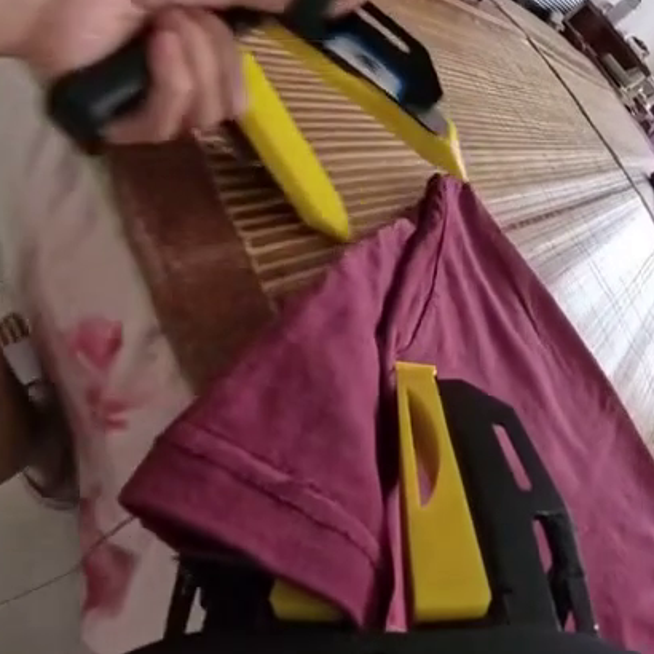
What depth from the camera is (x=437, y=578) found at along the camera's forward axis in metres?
0.062

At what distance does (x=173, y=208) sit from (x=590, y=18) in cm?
257.3

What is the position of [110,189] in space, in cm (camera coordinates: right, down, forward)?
(-12.1, -7.5, 22.9)

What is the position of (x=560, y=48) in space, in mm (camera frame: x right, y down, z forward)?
(809, -995, 1266)

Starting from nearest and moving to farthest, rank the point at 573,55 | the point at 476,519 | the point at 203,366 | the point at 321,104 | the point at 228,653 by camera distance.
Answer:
the point at 228,653 → the point at 476,519 → the point at 203,366 → the point at 321,104 → the point at 573,55

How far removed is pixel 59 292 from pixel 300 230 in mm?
150

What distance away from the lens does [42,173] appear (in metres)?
0.229

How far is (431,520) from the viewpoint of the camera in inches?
2.82

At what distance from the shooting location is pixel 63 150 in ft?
0.759

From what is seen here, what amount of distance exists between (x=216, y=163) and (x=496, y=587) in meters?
0.275

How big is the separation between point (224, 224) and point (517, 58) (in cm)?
87.1

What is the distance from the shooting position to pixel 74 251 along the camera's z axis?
224mm

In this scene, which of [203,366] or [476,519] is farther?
[203,366]

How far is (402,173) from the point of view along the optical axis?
38.5 centimetres

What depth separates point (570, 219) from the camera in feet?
1.826

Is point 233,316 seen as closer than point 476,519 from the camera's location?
No

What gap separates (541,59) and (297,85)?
0.924m

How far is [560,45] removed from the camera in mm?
1322

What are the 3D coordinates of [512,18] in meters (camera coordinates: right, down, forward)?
(0.497, -0.863, 0.999)

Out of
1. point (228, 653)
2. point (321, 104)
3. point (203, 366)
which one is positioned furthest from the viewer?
point (321, 104)

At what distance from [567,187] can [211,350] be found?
0.616 metres

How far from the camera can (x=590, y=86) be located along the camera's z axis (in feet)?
3.992

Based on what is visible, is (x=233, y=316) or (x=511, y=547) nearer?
(x=511, y=547)
